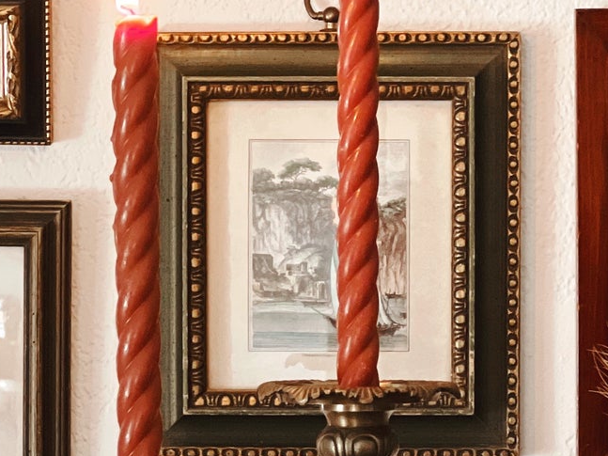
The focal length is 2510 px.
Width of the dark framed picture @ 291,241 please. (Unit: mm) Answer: 202 mm
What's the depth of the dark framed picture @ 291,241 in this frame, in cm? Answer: 144.4 cm
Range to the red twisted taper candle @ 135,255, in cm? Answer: 115.6 cm
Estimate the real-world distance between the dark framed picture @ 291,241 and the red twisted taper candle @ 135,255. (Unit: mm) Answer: 295 mm
